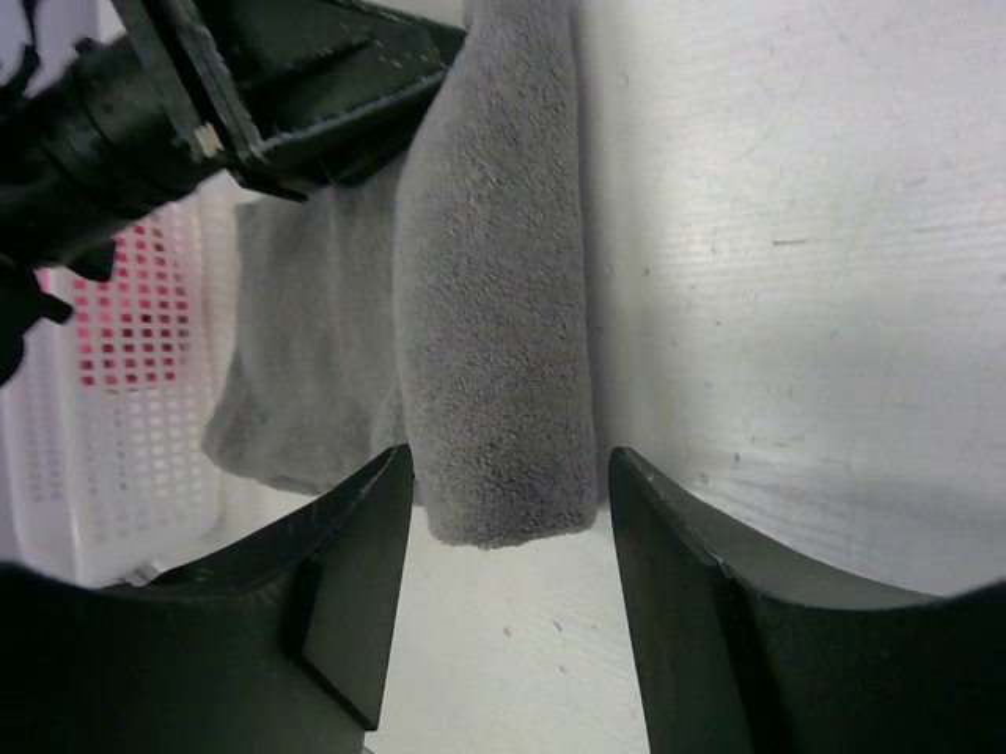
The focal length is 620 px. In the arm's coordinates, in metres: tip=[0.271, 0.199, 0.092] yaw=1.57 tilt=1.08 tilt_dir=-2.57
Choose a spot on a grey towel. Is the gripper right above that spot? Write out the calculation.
Grey towel: pixel (477, 234)
Where the gripper would land: (683, 433)
Gap right in the image ≈ -0.037 m
Gap up in the image ≈ 0.063 m
Image right, in the arm's axes = (cos(yaw), sin(yaw)) = (cos(1.57), sin(1.57)) = (0.001, 1.000)
Image up, in the arm's axes = (-sin(yaw), cos(yaw)) = (-1.000, 0.001)
Move = gap right × image right + gap up × image up = -0.037 × (0.001, 1.000) + 0.063 × (-1.000, 0.001) = (-0.063, -0.037) m
New position = tip + move = (0.271, 0.199) + (-0.063, -0.037) = (0.208, 0.162) m
Distance to move = √((-0.063)² + (-0.037)²) = 0.073 m
Lined up (within 0.02 m)? 0.073 ≥ 0.02, so no
